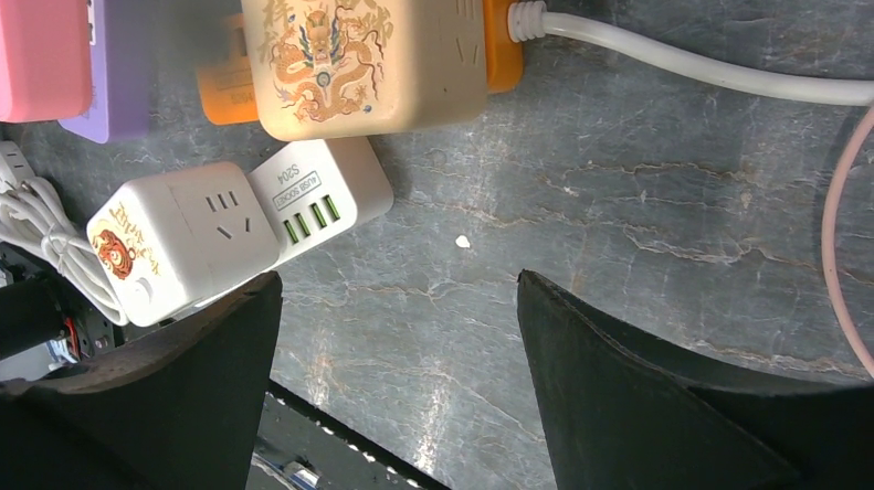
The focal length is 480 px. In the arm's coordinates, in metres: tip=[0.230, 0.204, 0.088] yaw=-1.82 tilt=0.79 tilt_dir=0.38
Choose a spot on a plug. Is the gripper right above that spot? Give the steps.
Plug: pixel (179, 231)
Where the gripper would land: (491, 222)
Gap right in the picture ~ -0.106 m
Gap up in the picture ~ 0.001 m
Picture right, in the arm's axes = (cos(yaw), sin(yaw)) = (cos(-1.82), sin(-1.82)) = (-0.247, -0.969)
Picture up, in the arm's axes = (-sin(yaw), cos(yaw)) = (0.969, -0.247)
Move = gap right * picture right + gap up * picture up = -0.106 * (-0.247, -0.969) + 0.001 * (0.969, -0.247) = (0.027, 0.102) m
New position = tip + move = (0.230, 0.204) + (0.027, 0.102) = (0.257, 0.306) m
Length of the move = sqrt(0.027**2 + 0.102**2) = 0.106 m
Lined up (within 0.02 m)? 0.106 >= 0.02, so no
